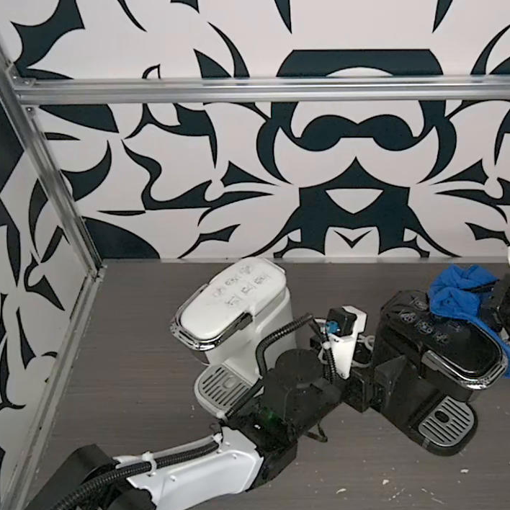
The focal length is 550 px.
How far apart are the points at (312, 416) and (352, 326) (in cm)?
12.7
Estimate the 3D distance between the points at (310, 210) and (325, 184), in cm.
7.1
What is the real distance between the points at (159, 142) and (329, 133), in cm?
32.1
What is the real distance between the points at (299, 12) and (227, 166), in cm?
32.4
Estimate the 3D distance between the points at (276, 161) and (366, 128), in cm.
18.7
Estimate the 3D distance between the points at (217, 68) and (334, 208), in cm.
36.0
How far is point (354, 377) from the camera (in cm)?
72.1
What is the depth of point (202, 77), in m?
0.935
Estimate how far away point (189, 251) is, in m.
1.242
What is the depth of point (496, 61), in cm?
92.2
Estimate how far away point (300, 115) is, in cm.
99.4
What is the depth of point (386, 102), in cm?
98.1
